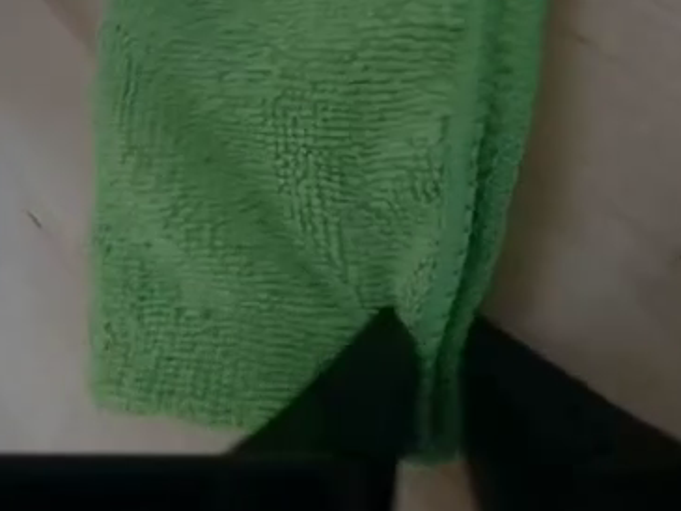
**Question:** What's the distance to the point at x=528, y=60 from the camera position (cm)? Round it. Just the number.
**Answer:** 10

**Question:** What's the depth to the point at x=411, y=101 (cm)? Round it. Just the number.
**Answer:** 10

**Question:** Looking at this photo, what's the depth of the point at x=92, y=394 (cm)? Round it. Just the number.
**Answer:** 13

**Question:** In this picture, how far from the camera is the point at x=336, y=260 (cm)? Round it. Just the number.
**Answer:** 11

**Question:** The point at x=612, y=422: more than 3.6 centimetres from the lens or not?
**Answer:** yep

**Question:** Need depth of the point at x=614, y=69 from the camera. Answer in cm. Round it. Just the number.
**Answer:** 10

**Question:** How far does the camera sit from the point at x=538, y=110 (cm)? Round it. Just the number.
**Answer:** 10

